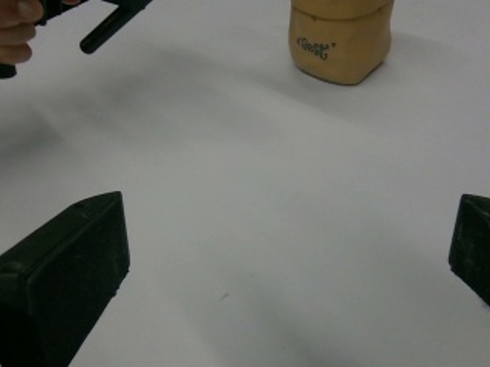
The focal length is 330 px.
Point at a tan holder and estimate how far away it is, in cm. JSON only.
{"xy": [340, 28], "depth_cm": 23.7}
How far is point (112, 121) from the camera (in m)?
0.31
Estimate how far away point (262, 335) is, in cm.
16.6
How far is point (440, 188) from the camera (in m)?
0.20
